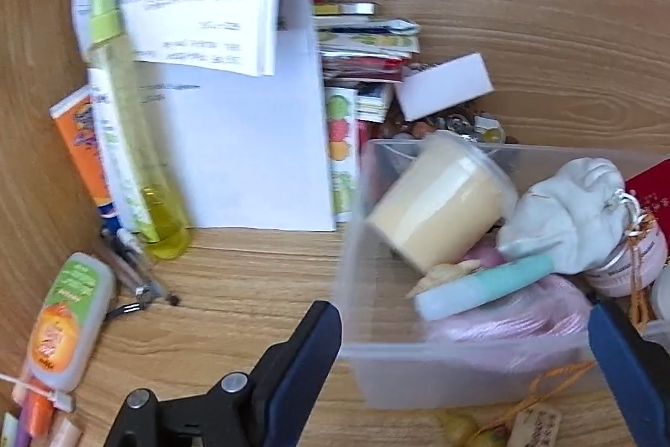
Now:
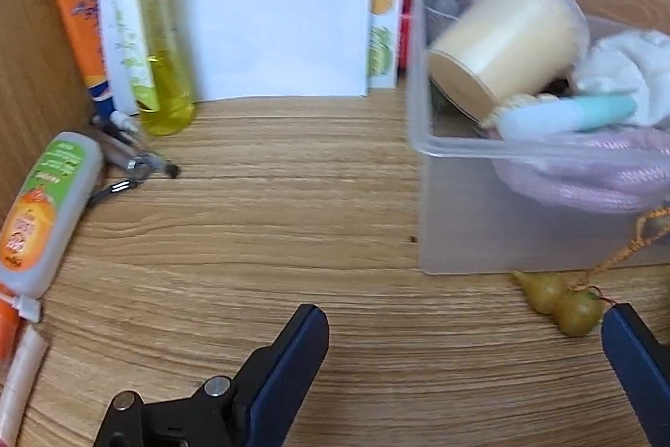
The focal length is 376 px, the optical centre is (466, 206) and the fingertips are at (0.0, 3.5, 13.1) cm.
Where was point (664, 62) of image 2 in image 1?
[590, 210]
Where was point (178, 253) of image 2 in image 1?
[183, 374]
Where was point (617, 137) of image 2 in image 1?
[518, 312]
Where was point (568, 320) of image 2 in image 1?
out of view
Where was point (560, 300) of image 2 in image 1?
[466, 441]
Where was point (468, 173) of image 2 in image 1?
[380, 361]
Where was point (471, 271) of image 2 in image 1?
[407, 407]
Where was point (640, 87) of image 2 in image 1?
[565, 238]
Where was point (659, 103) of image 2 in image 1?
[585, 251]
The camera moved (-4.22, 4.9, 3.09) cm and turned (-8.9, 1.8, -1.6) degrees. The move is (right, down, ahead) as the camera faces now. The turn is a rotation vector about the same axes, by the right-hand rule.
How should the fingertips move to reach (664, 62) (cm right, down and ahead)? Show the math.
Match in image 1: (590, 210)
Lens distortion: too large to triangulate
Depth by eye ≈ 17.1 cm
Right of the camera ≈ 10.6 cm
Down from the camera ≈ -7.8 cm
Offset = (right, down, depth) − fingertips = (10.6, -7.8, 17.1) − (0.0, 3.5, 13.1) = (10.6, -11.3, 4.0) cm
Between the fingers? no
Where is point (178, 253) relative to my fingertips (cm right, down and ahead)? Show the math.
Match in image 1: (183, 374)
Lens distortion: too large to triangulate
Depth by eye ≈ 14.0 cm
Right of the camera ≈ -13.8 cm
Down from the camera ≈ 2.2 cm
Offset = (right, down, depth) − fingertips = (-13.8, 2.2, 14.0) − (0.0, 3.5, 13.1) = (-13.8, -1.3, 0.9) cm
Between the fingers? no
